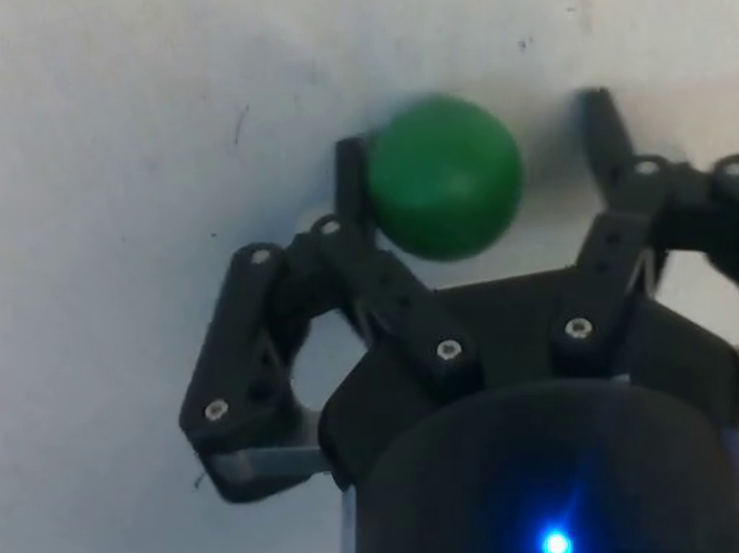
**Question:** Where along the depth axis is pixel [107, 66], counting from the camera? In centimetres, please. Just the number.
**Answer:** 23.2

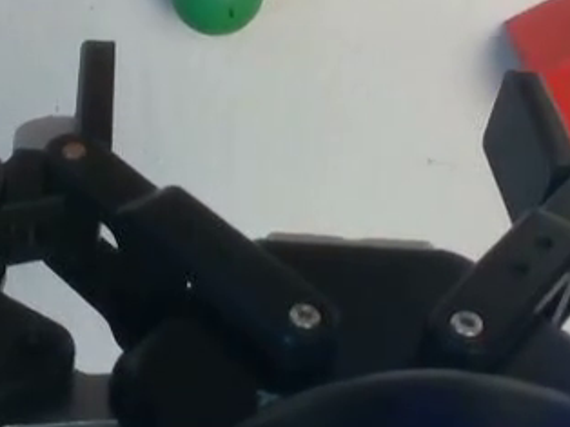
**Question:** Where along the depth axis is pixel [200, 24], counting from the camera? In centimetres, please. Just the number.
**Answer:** 49.7

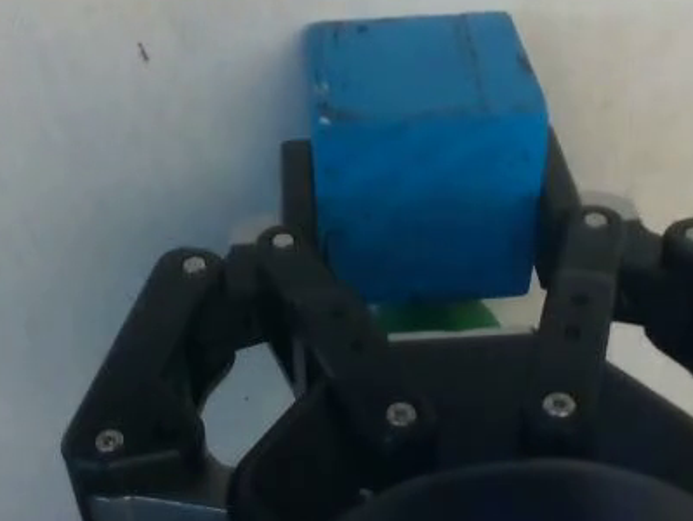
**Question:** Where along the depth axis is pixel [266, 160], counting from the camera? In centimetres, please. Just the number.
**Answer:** 27.9

